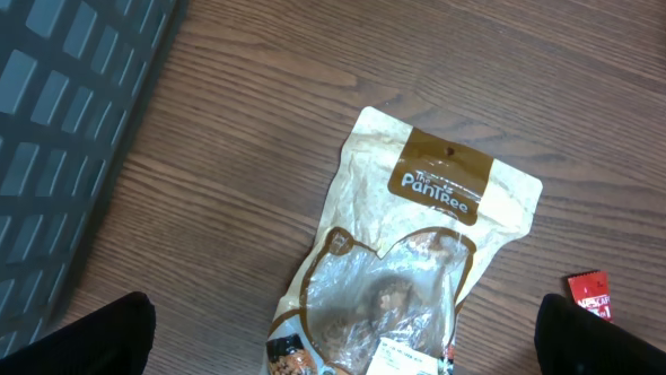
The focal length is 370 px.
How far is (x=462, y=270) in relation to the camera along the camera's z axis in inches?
11.11

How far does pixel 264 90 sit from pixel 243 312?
0.177 meters

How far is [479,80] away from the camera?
0.306 meters

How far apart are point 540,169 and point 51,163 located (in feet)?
1.106

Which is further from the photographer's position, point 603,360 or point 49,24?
point 49,24

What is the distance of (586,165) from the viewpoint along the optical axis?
0.991ft

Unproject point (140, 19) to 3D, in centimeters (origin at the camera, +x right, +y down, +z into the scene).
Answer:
(-11.8, -10.3, 22.5)

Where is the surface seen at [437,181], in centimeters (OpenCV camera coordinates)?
(7.8, -0.5, 27.4)

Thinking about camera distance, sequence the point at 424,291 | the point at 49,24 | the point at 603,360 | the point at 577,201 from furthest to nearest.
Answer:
the point at 577,201 > the point at 424,291 > the point at 49,24 > the point at 603,360

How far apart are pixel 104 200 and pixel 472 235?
0.269 metres

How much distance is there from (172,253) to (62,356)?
238 millimetres

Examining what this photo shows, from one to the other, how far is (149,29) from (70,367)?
0.232m

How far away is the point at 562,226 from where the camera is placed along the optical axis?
0.976ft

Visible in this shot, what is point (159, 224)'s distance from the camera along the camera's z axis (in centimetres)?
29.1

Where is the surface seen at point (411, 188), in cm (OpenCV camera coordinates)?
(5.8, 0.0, 27.0)

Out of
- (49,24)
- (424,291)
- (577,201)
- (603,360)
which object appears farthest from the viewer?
(577,201)

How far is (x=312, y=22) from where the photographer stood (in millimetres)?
307

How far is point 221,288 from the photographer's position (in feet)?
0.946

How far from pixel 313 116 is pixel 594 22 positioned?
0.262 meters

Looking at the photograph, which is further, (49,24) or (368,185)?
(368,185)

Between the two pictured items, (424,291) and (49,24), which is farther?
(424,291)

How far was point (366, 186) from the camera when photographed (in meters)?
0.275

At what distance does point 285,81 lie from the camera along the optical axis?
303 millimetres
